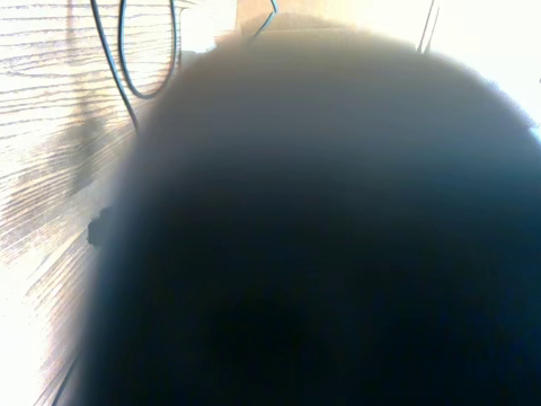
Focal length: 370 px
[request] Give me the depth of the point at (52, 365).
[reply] 14.1 inches.
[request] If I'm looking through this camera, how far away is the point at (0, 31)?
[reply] 9.4 inches.
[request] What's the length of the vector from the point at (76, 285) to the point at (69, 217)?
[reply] 3.2 inches.
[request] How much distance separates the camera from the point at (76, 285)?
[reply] 14.9 inches.
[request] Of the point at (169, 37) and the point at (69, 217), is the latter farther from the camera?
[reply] No.
